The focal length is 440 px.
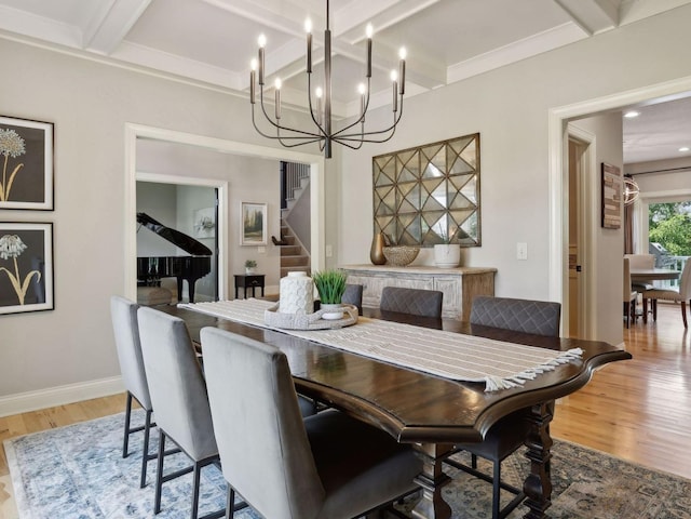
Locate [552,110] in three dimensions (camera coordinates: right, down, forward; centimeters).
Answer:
(151, -109, 323)

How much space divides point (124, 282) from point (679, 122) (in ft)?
22.0

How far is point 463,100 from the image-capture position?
3799 millimetres

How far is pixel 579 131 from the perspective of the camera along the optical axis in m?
4.02

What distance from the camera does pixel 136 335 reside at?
6.82 feet

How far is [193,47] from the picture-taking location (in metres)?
3.45

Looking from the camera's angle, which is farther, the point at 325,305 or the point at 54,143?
the point at 54,143

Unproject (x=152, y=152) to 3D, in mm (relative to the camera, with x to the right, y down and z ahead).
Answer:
(-2728, -1505, 6262)

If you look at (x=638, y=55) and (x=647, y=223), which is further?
(x=647, y=223)

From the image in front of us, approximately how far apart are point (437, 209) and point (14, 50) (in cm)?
341

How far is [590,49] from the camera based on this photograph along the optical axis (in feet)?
9.98

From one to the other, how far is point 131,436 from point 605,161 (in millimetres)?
4803

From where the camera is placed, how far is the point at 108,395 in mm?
3451

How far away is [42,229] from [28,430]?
1.34 m

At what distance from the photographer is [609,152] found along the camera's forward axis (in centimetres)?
458

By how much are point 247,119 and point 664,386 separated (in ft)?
14.1

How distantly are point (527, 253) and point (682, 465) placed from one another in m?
1.62

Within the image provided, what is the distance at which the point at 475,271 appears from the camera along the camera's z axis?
343 centimetres

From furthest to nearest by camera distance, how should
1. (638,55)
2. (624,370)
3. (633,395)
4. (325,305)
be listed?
(624,370)
(633,395)
(638,55)
(325,305)

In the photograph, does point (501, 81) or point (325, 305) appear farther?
point (501, 81)

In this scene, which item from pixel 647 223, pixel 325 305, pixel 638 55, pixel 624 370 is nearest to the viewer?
pixel 325 305

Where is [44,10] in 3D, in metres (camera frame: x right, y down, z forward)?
(-1.98, -1.64, 2.92)

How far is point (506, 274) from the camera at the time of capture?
357 cm
